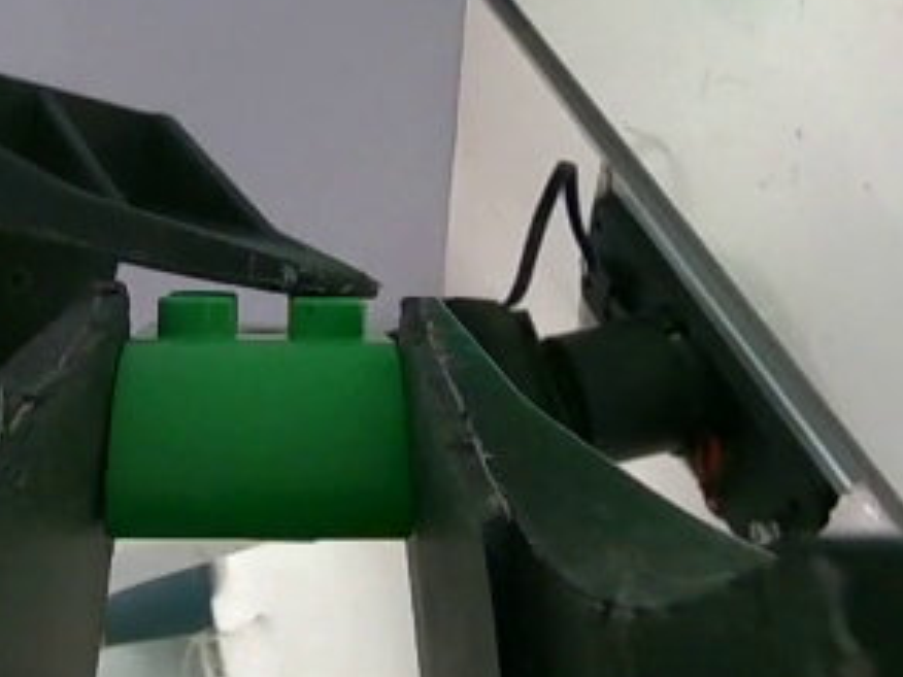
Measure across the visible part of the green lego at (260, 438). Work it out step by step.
Real size ~ 2.1 cm
Opposite edges: (259, 536), (262, 338)
Apparent size = sqrt((262 - 259)**2 + (536 - 338)**2) = 198 px
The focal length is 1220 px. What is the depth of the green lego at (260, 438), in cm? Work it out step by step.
Depth = focal length * real size / apparent size = 1220 * 2.1 / 198 = 12.9 cm
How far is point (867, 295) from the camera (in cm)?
43.0
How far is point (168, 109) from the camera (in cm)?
76.3
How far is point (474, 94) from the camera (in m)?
0.78
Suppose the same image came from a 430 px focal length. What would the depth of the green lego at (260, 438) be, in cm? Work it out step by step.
Depth = focal length * real size / apparent size = 430 * 2.1 / 198 = 4.6 cm
